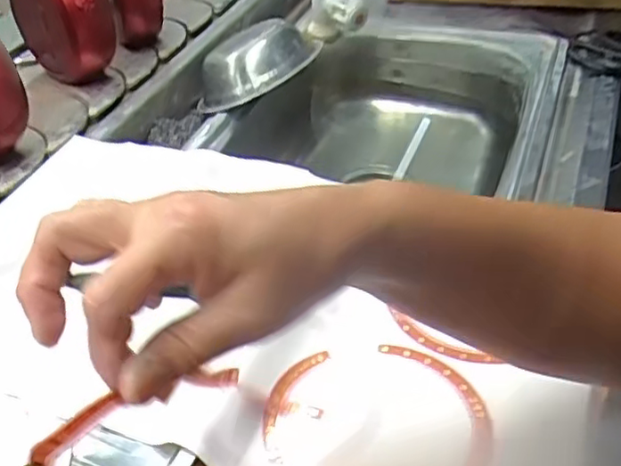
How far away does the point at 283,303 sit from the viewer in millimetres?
236

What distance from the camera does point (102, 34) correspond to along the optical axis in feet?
2.485

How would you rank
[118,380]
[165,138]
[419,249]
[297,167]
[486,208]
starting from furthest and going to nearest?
[165,138], [297,167], [486,208], [419,249], [118,380]

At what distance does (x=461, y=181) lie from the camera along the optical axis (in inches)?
33.19

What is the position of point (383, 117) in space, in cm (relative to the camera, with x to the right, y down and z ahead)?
(9.2, -14.6, 86.9)

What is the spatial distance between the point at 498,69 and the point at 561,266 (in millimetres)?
666

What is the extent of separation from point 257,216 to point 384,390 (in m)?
0.249

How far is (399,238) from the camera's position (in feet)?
0.854

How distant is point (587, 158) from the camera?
0.655m

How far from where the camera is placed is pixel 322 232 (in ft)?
0.780

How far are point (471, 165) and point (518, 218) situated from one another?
52.6 centimetres

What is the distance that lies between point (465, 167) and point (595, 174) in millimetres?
213

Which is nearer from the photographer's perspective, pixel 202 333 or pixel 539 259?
pixel 202 333

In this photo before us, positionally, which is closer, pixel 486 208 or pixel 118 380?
pixel 118 380

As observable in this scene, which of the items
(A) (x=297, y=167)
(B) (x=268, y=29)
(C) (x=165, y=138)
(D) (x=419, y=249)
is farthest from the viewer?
(B) (x=268, y=29)

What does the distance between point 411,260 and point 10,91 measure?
19.35 inches

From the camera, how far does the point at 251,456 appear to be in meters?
0.395

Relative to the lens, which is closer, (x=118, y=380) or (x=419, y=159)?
(x=118, y=380)

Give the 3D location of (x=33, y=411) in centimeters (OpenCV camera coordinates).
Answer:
(-16.2, 10.4, 35.3)

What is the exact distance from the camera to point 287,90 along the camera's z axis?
2.885 feet

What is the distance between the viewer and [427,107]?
2.925ft

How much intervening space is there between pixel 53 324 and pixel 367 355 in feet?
0.878

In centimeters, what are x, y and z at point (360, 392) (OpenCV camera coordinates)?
(3.4, 11.0, 43.7)
